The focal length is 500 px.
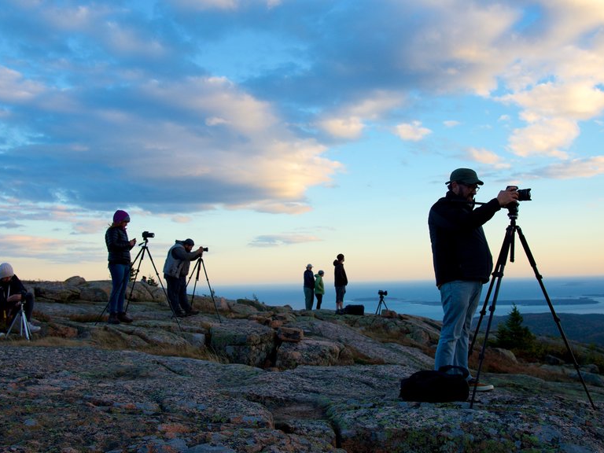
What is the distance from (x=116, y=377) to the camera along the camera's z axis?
646 cm

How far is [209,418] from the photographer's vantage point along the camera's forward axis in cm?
449

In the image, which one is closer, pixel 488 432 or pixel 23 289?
pixel 488 432

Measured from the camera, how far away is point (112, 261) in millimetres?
12339

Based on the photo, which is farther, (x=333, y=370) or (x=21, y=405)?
(x=333, y=370)

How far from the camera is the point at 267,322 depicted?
1493 centimetres

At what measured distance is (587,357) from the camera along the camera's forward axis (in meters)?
22.3

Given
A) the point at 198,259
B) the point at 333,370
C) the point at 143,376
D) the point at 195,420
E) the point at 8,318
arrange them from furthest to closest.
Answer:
the point at 198,259, the point at 8,318, the point at 333,370, the point at 143,376, the point at 195,420

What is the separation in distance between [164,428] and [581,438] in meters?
3.51

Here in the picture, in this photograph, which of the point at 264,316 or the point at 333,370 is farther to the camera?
the point at 264,316

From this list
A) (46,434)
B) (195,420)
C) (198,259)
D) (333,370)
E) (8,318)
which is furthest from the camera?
(198,259)

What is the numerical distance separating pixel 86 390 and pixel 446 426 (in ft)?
11.6

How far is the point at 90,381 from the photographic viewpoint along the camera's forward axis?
18.9 ft

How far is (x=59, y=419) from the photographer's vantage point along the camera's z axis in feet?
13.4

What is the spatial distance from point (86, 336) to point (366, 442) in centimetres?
824

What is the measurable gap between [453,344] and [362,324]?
599 inches

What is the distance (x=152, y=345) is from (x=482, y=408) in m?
7.84

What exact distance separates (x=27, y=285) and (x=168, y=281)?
721cm

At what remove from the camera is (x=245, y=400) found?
5.30 metres

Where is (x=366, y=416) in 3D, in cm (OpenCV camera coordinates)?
(61, 179, 472)

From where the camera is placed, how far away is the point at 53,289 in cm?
1827

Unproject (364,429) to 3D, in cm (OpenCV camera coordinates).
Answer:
(55, 180, 444)

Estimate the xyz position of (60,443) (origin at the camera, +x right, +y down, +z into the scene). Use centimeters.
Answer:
(-174, 156, 358)
